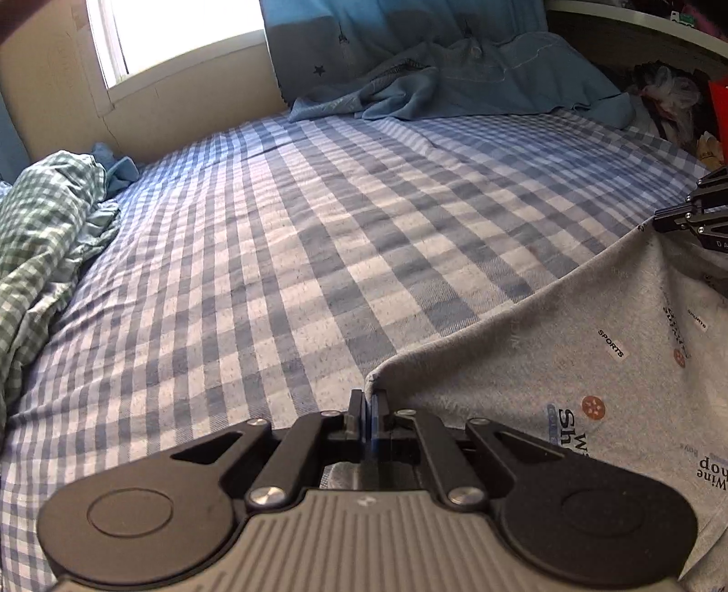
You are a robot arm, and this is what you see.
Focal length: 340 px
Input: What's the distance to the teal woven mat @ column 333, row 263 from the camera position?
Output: not in this picture
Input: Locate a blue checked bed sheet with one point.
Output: column 318, row 237
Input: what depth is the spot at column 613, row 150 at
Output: 0.462m
